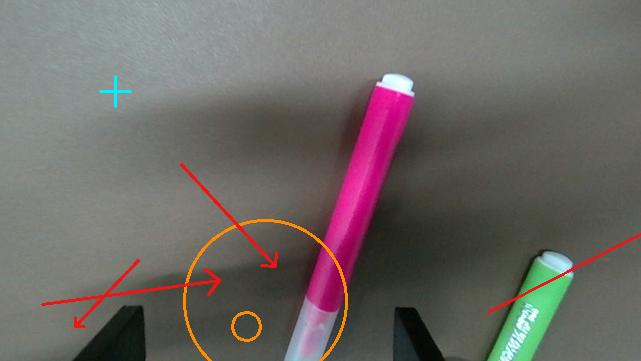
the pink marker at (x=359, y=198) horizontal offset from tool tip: Right: 3 cm.
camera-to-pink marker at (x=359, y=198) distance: 15 cm.
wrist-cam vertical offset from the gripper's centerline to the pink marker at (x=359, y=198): Up: 5 cm.
